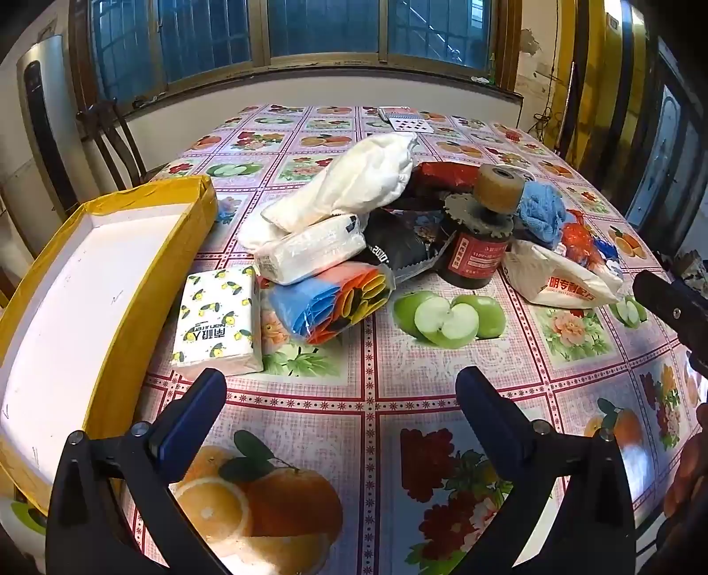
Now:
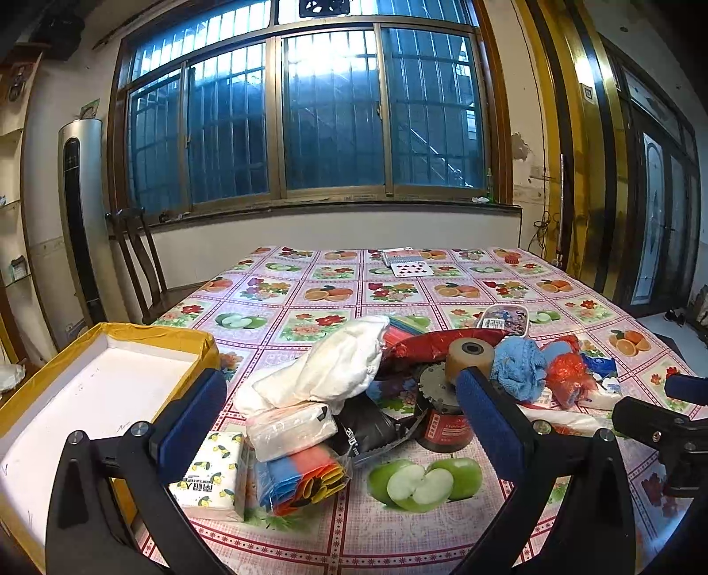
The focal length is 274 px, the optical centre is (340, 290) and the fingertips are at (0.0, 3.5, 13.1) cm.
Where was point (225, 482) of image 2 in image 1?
[240, 321]
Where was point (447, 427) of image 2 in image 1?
[474, 255]
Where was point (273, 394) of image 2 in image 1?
[287, 216]
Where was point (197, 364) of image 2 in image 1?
[195, 203]
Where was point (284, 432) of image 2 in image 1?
[311, 245]
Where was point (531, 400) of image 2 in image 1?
[552, 244]
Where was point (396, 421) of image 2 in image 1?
[425, 240]
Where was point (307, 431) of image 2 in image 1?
[335, 243]
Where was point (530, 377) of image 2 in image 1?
[553, 220]
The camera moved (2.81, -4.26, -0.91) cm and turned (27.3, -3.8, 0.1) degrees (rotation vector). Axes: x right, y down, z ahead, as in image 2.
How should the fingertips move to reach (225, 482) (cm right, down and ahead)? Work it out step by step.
Same point in image 1: (240, 321)
Lens distortion: too large to triangulate
Depth by eye ~ 13.7 cm
Right of the camera ~ -7.6 cm
Down from the camera ~ 12.8 cm
From the fingertips = (right, down, depth) - fingertips = (-7.6, 12.8, 13.7) - (0.0, 3.5, 13.1) = (-7.6, 9.3, 0.6) cm
Between the fingers? no
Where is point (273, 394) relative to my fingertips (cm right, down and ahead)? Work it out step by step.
Same point in image 1: (287, 216)
Lens distortion: too large to triangulate
Depth by eye ~ 20.1 cm
Right of the camera ~ -5.3 cm
Down from the camera ~ 8.3 cm
From the fingertips = (right, down, depth) - fingertips = (-5.3, 8.3, 20.1) - (0.0, 3.5, 13.1) = (-5.3, 4.8, 7.0) cm
Between the fingers? no
